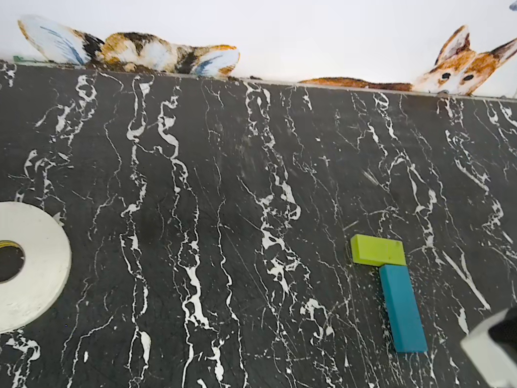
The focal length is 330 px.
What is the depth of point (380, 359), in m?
0.35
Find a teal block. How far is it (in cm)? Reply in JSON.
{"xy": [396, 280], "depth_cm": 37.7}
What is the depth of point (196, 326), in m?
0.33
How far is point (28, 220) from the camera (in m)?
0.34
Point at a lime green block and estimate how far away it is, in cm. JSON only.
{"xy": [373, 251], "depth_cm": 39.1}
